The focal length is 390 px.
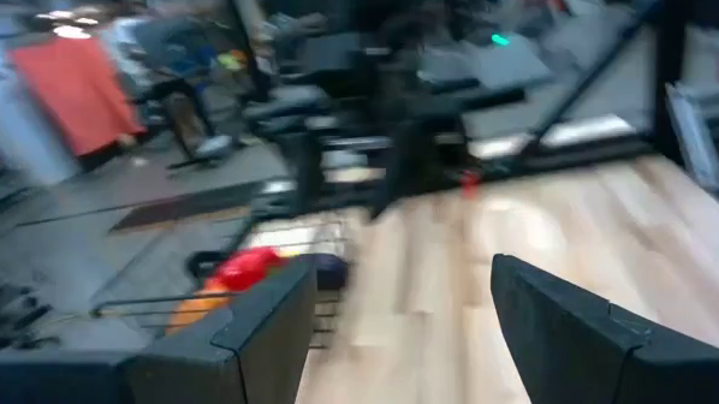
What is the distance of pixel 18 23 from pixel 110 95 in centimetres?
110.7

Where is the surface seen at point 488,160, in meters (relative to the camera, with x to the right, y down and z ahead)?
(0.233, -0.075, 0.694)

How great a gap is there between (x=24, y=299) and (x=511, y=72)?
3.427 meters

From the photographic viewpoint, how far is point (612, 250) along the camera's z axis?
452mm

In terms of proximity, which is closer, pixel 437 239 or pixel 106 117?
pixel 437 239

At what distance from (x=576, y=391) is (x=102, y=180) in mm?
6051

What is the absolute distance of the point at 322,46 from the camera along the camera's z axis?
0.981 feet

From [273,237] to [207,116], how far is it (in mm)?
4190

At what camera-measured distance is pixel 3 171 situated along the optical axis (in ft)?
15.496

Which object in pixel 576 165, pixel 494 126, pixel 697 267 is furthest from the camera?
pixel 494 126

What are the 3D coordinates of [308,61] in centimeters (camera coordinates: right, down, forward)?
(-3.9, -10.9, 30.3)

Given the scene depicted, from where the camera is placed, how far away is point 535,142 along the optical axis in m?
0.620

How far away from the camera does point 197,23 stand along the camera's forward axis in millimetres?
3961

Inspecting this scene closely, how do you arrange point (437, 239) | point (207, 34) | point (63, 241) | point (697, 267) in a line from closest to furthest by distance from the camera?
point (697, 267)
point (437, 239)
point (63, 241)
point (207, 34)

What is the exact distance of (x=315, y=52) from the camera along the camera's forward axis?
301mm

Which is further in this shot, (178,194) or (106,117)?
(106,117)

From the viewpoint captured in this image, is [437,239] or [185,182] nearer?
[437,239]

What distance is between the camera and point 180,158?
184.56 inches

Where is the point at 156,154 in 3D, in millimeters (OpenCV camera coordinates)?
(-2711, -636, 5265)

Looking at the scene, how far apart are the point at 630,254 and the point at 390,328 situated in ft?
0.960

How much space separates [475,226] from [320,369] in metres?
0.299

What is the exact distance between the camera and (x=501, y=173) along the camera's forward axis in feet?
2.158

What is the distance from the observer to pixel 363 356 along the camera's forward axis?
43.4cm
